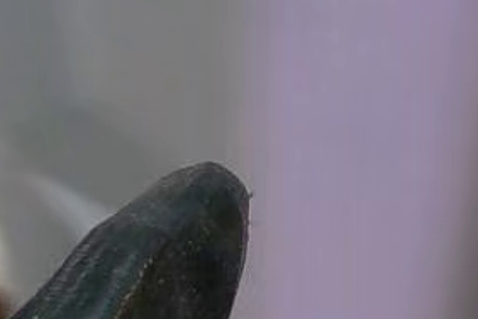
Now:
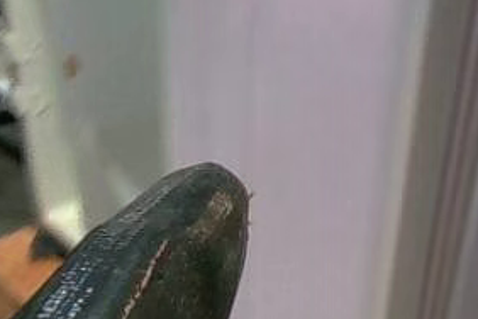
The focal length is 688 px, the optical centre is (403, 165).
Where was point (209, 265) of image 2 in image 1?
on the gripper
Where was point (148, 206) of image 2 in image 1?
on the gripper
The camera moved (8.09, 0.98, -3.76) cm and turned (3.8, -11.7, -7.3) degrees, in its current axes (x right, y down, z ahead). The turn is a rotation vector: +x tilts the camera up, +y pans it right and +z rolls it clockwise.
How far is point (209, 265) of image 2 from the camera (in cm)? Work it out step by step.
Match in image 1: it moves with the camera, so can't triangulate
Depth by eye ≈ 8.1 cm
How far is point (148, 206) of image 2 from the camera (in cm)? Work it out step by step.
Match in image 1: it moves with the camera, so can't triangulate
Depth by eye ≈ 8.1 cm
